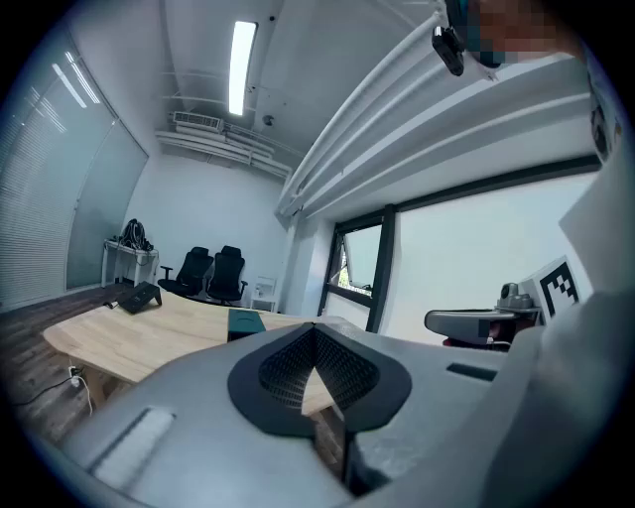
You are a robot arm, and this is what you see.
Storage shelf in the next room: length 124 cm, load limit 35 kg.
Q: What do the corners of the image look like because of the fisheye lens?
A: Dark and rounded off
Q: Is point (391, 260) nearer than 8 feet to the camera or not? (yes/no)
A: yes
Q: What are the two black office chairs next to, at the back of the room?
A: The white wall
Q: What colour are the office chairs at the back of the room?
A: The office chairs are black.
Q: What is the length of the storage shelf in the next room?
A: 124 cm
